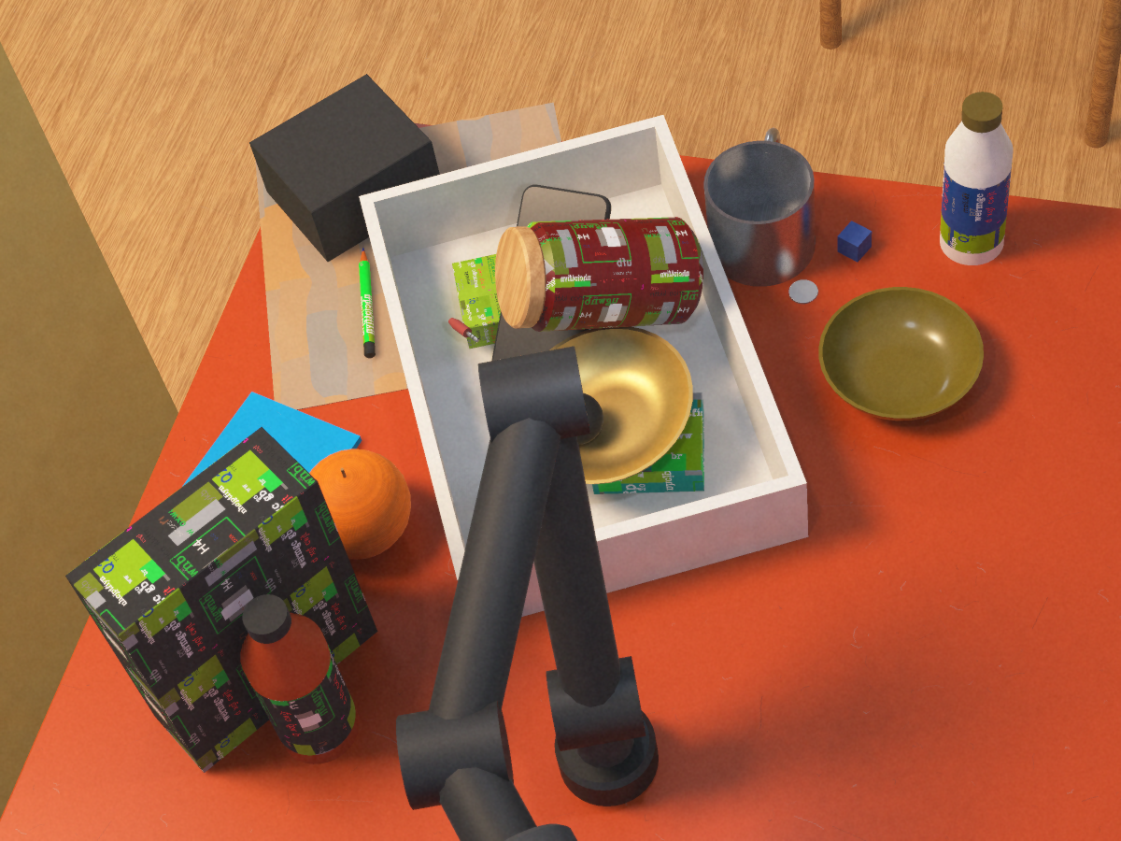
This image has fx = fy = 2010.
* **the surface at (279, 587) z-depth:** 1.38 m
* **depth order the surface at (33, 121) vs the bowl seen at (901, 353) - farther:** the surface at (33, 121)
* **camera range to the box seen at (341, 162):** 1.69 m
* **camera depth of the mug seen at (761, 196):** 1.68 m
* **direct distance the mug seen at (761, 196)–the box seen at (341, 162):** 0.35 m
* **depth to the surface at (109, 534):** 2.25 m
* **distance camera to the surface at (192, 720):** 1.40 m
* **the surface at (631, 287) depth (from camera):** 1.50 m
